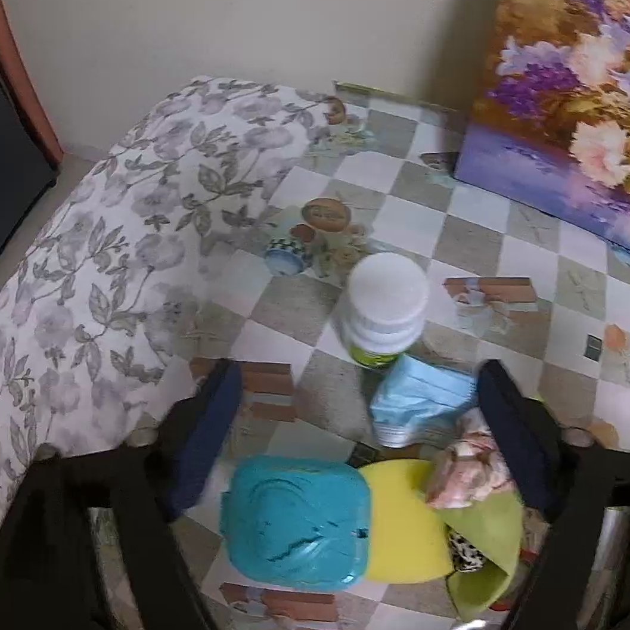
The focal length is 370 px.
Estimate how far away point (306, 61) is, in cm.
47.6
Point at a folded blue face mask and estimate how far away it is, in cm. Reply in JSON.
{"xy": [417, 401], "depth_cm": 25.4}
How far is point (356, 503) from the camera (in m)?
0.171
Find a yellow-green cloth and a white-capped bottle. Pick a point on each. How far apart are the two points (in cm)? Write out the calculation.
Yellow-green cloth: at (497, 534), depth ≈ 18.5 cm
White-capped bottle: at (386, 310), depth ≈ 21.4 cm
Offset in the image plane ≈ 17.5 cm
Depth offset = 21.4 - 18.5 = 2.9 cm
Distance = √(offset in the image plane² + depth offset²) = √(17.5² + 2.9²) = 17.7 cm
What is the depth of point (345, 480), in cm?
17.9
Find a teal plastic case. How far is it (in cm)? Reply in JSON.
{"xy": [297, 520], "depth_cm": 16.2}
